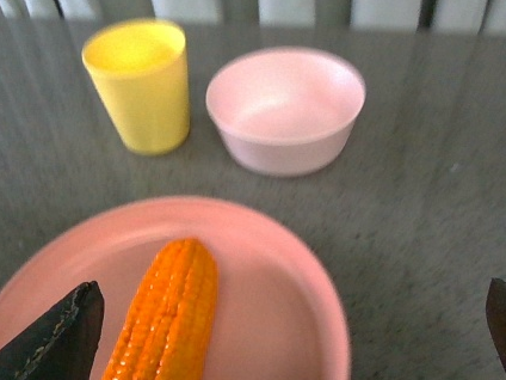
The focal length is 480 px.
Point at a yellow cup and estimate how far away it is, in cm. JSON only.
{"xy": [141, 110], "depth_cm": 35.7}
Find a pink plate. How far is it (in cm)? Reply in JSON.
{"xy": [277, 373], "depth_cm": 25.5}
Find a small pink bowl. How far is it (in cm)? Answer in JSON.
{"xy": [284, 106], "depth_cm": 43.3}
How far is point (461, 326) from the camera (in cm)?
27.4
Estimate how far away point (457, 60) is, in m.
0.48
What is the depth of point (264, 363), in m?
0.26
